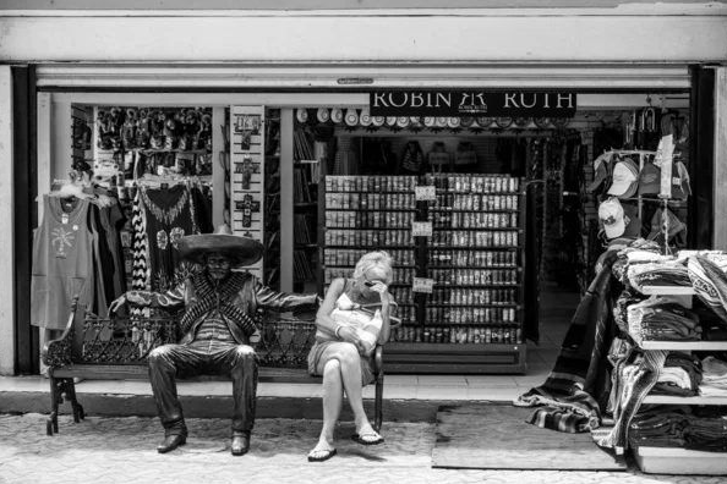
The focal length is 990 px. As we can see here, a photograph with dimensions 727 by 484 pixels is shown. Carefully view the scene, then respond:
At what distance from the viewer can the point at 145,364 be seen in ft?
23.6

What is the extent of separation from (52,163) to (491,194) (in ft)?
12.8

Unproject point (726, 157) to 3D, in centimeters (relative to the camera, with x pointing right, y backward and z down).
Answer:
(284, -771, -66)

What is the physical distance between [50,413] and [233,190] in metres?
3.38

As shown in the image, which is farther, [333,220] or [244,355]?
[333,220]

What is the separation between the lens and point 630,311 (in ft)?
20.7

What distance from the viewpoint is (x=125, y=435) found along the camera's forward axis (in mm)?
6983

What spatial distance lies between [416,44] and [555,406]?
2.99m

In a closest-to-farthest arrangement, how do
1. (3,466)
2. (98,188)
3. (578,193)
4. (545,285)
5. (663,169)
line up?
(3,466)
(663,169)
(98,188)
(578,193)
(545,285)

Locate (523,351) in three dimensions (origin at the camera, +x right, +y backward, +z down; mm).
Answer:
(1425, -8803, 977)

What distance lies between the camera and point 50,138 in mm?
8730

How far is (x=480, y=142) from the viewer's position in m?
15.0

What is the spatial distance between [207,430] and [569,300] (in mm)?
8664

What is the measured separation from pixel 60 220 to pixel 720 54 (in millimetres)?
5482

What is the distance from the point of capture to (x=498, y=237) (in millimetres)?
8967

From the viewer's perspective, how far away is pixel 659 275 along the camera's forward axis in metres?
6.09

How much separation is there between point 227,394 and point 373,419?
118 cm

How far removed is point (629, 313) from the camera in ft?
20.8

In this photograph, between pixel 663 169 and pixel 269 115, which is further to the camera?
pixel 269 115

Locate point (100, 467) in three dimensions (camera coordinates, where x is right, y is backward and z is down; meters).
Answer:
(-1.63, -6.14, 1.40)

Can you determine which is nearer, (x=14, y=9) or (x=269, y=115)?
(x=14, y=9)

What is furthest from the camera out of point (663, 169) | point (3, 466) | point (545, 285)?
point (545, 285)

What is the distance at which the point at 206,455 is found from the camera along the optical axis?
6.42m
